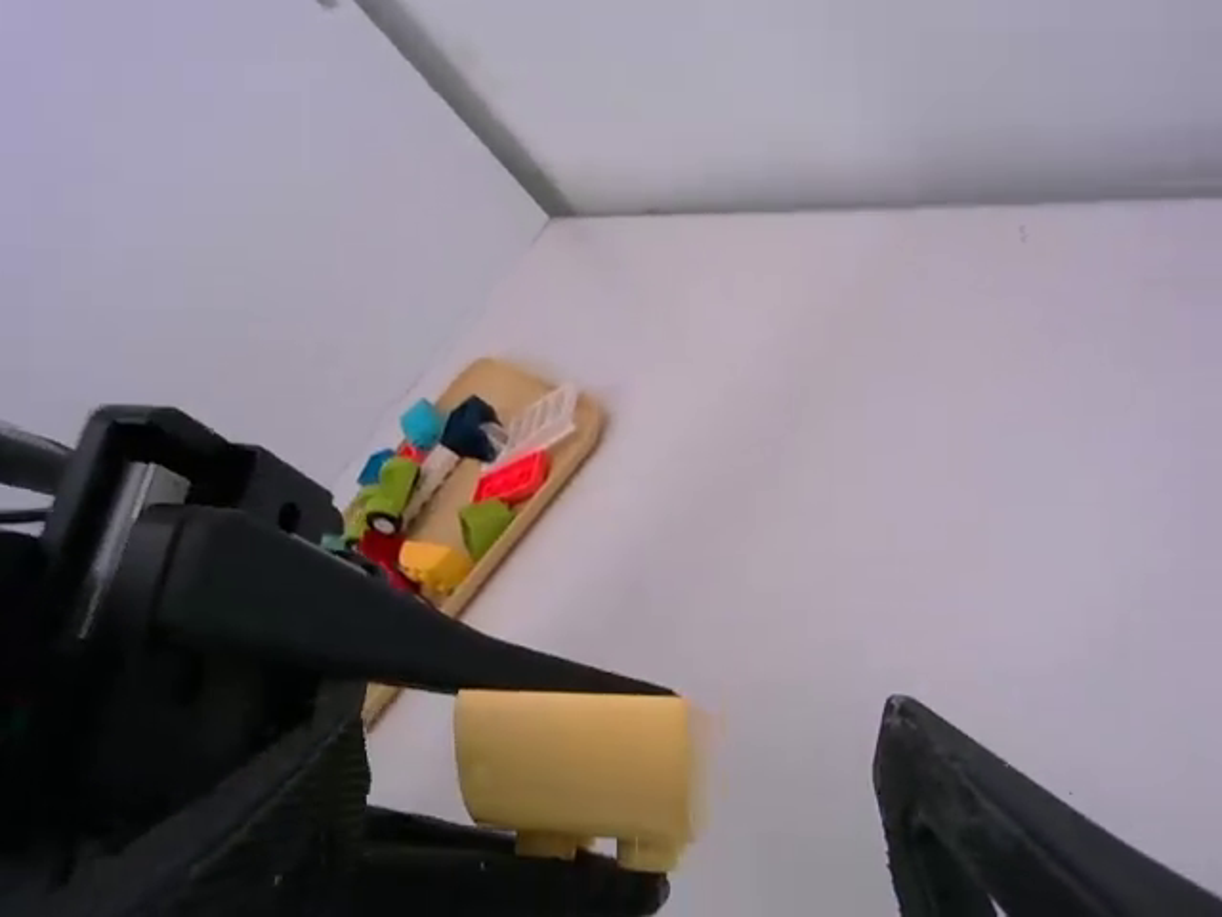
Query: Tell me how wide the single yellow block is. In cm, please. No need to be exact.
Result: 3
